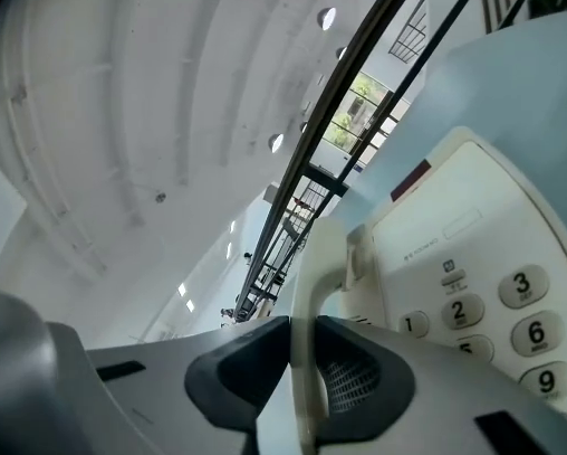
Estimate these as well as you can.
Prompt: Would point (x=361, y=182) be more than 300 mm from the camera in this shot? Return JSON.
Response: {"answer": true}

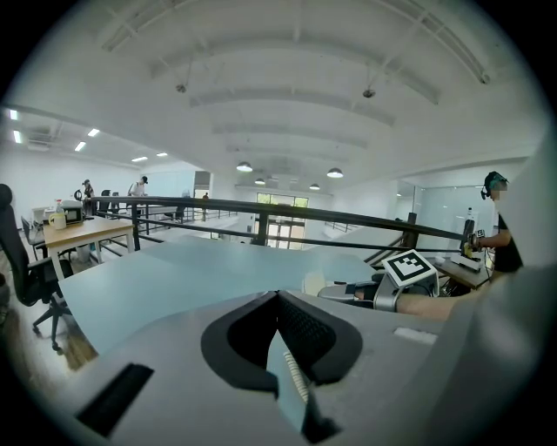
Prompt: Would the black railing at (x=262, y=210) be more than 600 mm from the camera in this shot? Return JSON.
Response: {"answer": true}

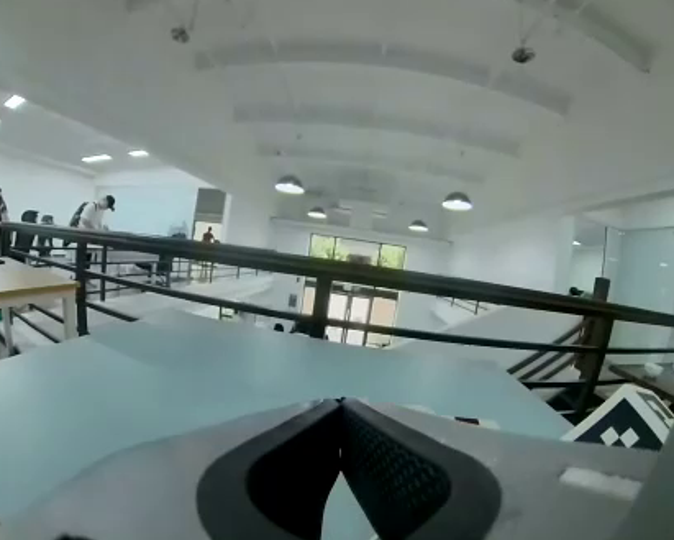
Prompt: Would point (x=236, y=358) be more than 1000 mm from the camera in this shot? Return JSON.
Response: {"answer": false}

